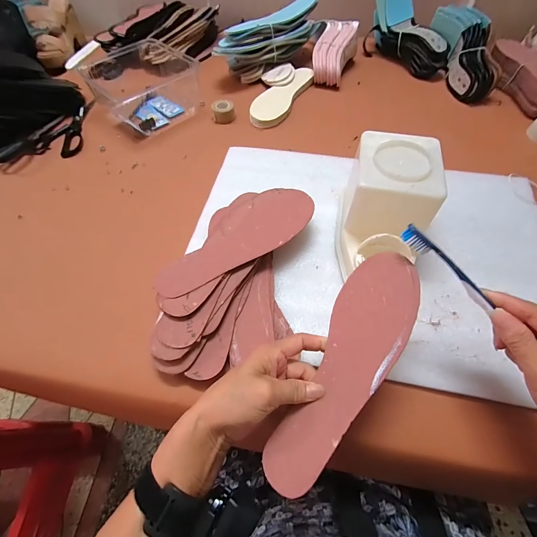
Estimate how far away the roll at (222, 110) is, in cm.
59.0
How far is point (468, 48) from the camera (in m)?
0.591
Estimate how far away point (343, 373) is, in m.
0.261
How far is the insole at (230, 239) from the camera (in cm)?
38.6
